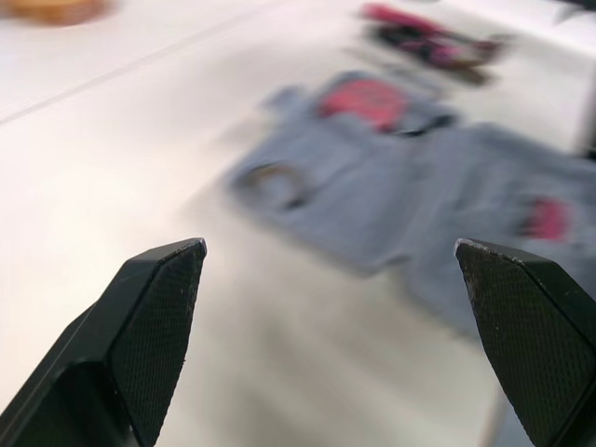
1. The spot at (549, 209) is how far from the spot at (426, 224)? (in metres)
0.103
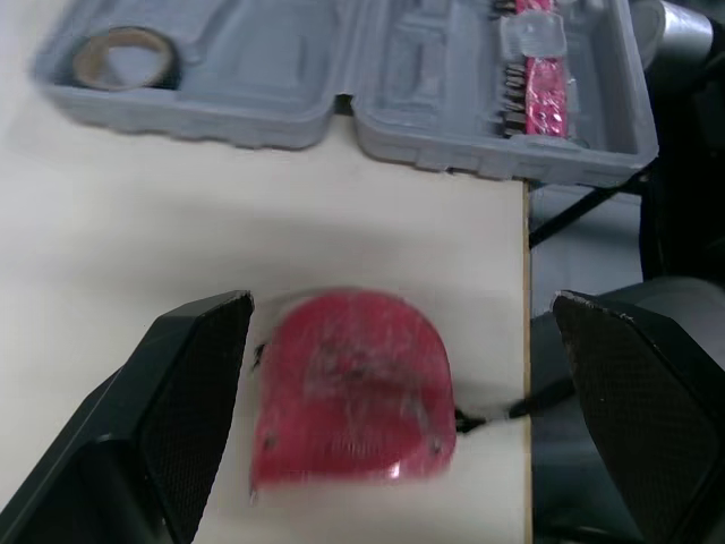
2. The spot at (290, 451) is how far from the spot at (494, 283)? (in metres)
0.091
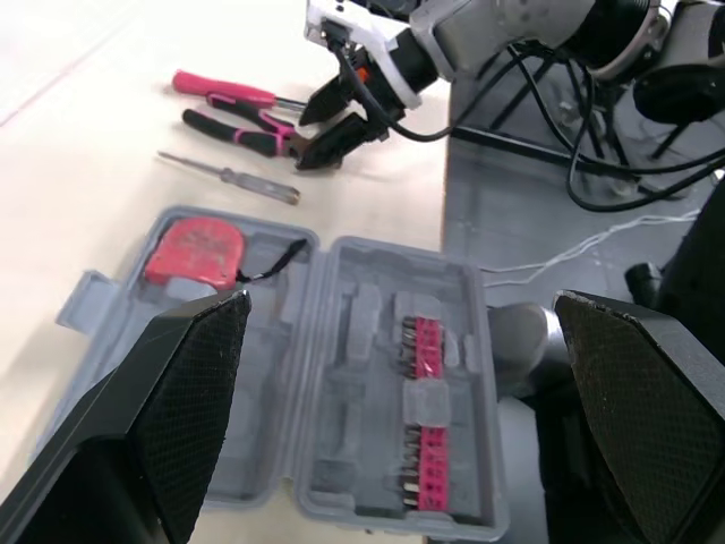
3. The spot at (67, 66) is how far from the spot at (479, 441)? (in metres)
0.531
